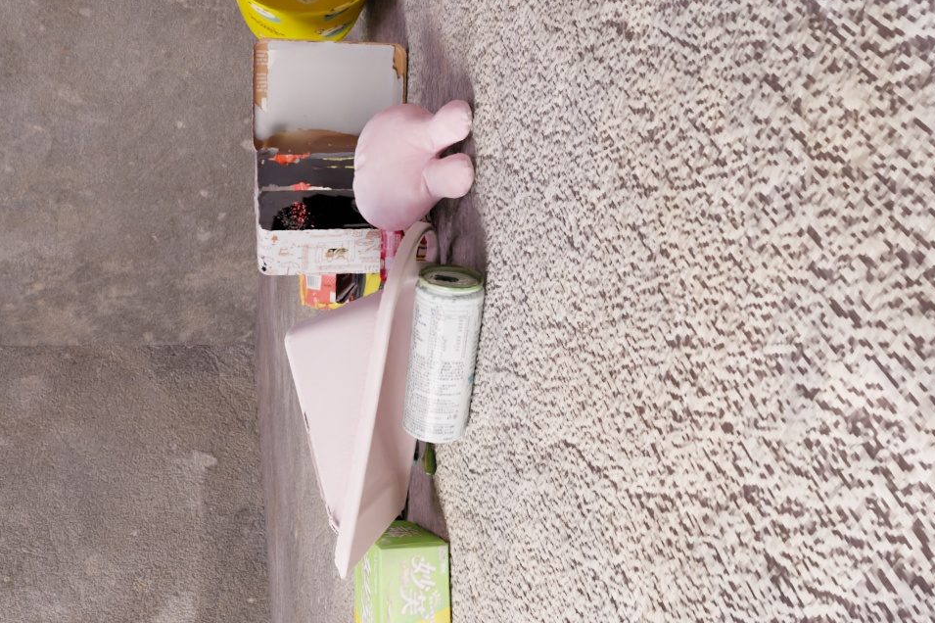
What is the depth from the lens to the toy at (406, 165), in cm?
83.4
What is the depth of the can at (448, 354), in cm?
76.8
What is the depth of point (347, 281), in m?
1.131
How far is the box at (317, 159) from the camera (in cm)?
101.6
